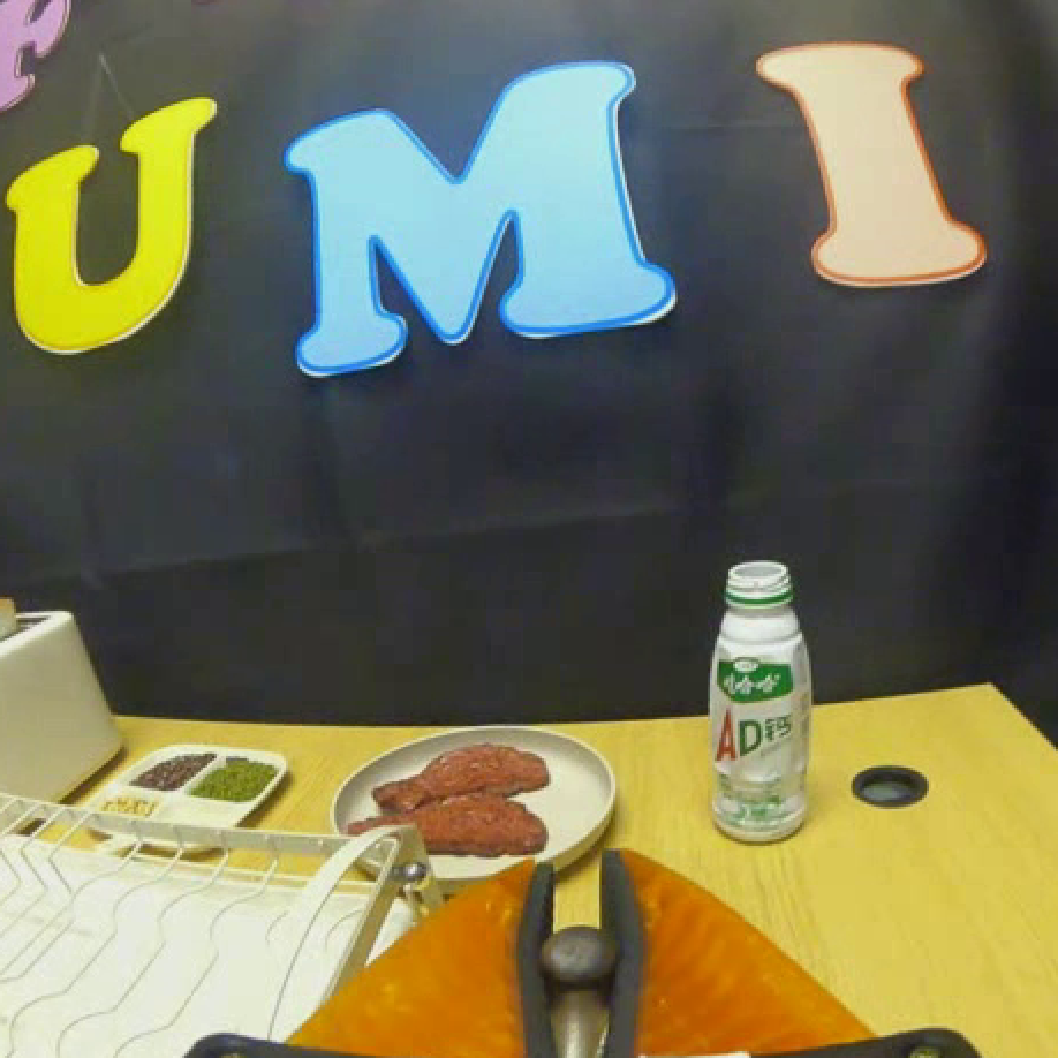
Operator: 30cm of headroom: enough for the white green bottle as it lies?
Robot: Yep.
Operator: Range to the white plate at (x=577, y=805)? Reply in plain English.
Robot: The white plate at (x=577, y=805) lies at roughly 49.9cm from the camera.
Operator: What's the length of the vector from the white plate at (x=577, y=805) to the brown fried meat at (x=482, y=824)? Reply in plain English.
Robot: distance from the white plate at (x=577, y=805) to the brown fried meat at (x=482, y=824) is roughly 7.1cm
